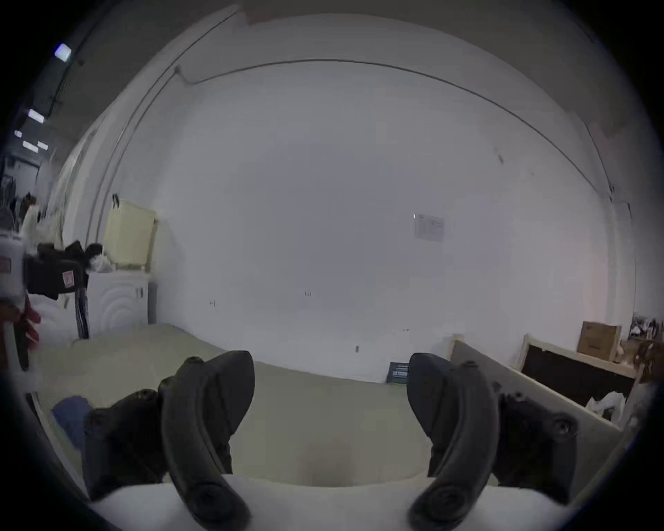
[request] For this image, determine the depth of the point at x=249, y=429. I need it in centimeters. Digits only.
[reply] 48.4
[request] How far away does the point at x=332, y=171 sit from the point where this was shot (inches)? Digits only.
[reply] 45.5
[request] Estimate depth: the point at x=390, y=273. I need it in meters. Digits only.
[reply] 1.097
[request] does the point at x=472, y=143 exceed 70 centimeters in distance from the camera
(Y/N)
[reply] Y
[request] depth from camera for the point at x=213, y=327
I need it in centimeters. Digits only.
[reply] 113.1
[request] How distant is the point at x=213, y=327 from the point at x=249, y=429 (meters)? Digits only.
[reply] 0.837
